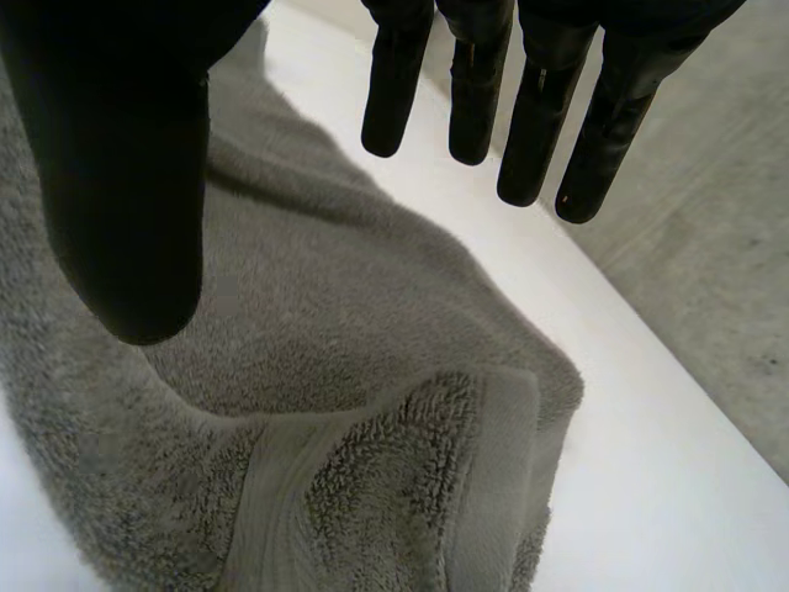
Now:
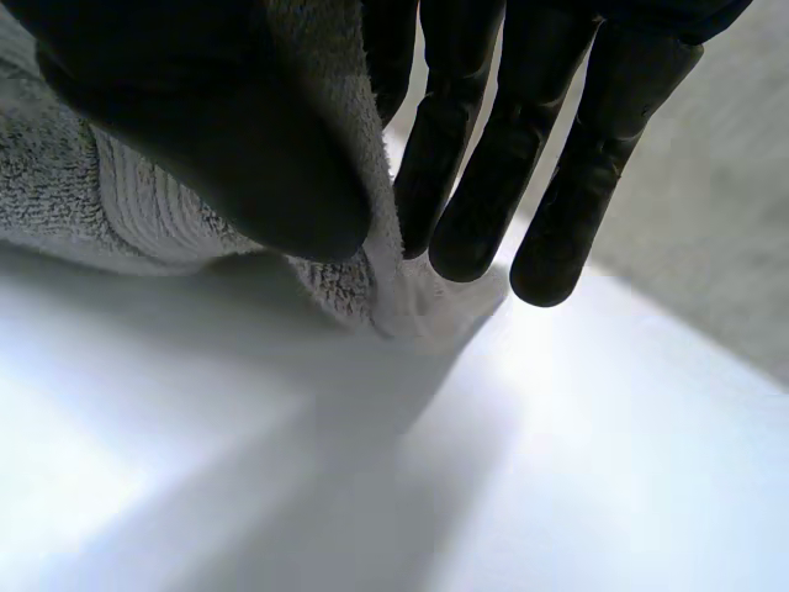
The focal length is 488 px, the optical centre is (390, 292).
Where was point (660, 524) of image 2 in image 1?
out of view
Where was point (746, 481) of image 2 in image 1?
out of view
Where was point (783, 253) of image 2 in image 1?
out of view
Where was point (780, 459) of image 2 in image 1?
out of view
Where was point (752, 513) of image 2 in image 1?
out of view
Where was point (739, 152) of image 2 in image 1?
out of view
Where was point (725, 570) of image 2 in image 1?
out of view
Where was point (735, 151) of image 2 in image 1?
out of view
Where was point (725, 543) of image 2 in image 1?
out of view
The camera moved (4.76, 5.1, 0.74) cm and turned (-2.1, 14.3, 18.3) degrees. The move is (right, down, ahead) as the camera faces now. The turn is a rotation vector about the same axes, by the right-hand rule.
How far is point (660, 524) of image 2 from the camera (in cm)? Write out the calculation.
Same point in image 1: out of view, so can't triangulate
Estimated depth: about 28.5 cm
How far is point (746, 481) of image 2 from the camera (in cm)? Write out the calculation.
Same point in image 1: out of view, so can't triangulate
Estimated depth: about 35.8 cm
